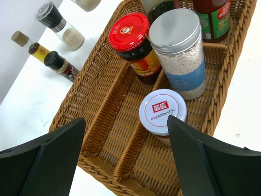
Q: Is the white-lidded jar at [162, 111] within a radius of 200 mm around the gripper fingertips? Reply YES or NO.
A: YES
